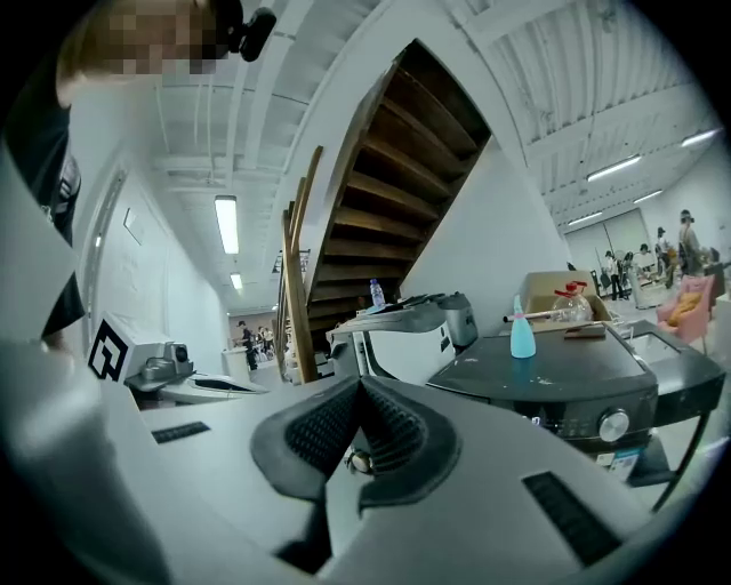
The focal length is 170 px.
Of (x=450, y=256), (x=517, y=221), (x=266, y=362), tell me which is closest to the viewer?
(x=517, y=221)

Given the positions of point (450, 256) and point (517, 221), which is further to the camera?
point (450, 256)

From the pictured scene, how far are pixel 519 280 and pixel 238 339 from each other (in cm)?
642.3

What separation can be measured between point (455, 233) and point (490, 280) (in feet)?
2.034

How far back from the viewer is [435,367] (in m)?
0.737

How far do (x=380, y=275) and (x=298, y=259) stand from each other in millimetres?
940

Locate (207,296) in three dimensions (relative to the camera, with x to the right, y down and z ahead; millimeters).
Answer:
(-3461, 167, 2976)

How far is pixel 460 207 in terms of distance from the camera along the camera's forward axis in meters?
1.606

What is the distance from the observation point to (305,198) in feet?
4.510

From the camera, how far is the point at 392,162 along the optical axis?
43.30 inches

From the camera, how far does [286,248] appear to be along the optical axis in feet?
5.590

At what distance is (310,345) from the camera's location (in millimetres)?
1601

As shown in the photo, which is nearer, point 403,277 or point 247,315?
point 403,277

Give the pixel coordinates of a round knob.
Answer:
(615, 425)

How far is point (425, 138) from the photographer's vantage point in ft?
3.407

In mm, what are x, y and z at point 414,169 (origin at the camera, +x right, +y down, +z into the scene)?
(390, -963, 1200)

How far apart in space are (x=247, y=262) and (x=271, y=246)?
3.004 feet

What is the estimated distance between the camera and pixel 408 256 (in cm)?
200.7
